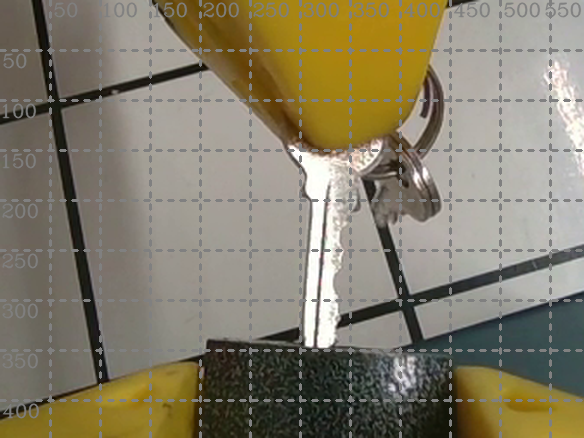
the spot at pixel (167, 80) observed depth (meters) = 0.25
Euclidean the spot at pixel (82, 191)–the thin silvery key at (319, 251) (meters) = 0.16
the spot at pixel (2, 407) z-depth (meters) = 0.23
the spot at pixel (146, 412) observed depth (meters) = 0.08
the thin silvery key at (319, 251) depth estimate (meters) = 0.10
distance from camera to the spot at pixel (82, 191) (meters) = 0.24
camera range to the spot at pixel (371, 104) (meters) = 0.09
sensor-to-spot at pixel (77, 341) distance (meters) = 0.23
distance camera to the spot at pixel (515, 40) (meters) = 0.24
